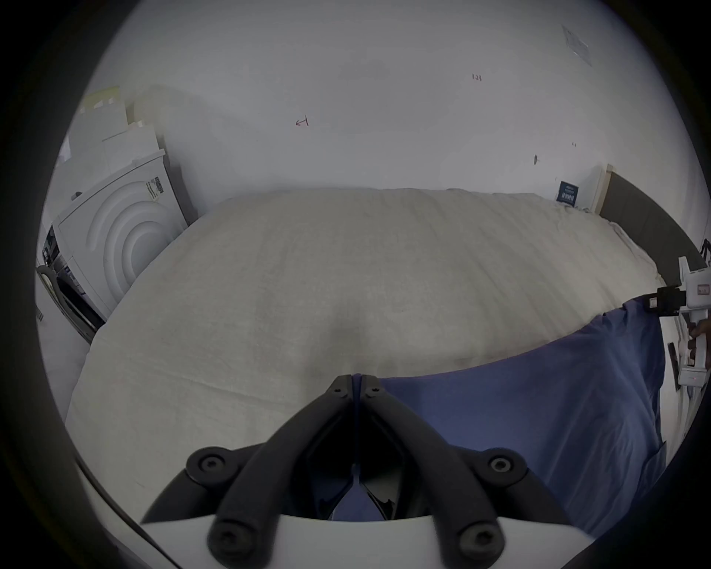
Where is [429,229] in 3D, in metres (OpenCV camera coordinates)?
(0.164, -0.125, 0.438)

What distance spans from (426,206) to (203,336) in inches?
23.21

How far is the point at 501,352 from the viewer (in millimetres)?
215

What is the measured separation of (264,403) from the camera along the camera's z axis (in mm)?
192

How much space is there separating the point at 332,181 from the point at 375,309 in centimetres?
65.1

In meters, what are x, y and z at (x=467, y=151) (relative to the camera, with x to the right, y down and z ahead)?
(0.433, -0.518, 0.631)

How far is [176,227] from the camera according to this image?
2.180 feet

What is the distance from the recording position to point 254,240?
445mm

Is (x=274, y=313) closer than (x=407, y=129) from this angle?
Yes

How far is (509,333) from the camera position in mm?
233

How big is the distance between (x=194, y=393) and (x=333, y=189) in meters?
0.692

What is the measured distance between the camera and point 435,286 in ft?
1.006

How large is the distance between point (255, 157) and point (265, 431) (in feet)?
2.897

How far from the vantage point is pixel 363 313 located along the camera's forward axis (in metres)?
0.278

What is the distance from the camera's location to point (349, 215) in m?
0.506

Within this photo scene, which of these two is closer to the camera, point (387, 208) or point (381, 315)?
point (381, 315)

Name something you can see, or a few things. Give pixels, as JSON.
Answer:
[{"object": "white appliance", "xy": [114, 238]}]

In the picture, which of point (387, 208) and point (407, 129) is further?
point (407, 129)
